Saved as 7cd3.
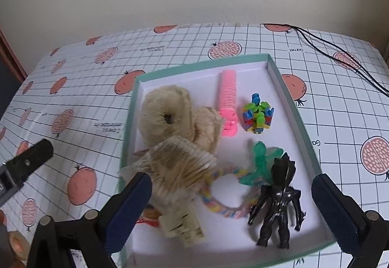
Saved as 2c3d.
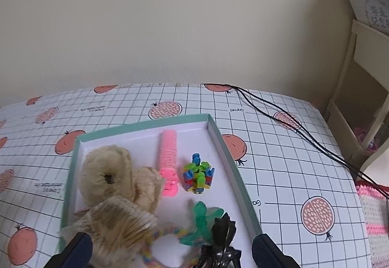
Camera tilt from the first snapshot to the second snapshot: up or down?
up
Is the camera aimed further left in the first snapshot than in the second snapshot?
yes
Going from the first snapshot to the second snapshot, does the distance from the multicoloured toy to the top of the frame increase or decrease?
increase
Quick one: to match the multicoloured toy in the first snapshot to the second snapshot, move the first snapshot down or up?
down
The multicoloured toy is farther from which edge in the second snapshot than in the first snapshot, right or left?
right
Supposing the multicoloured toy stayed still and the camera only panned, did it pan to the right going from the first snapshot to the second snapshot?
yes
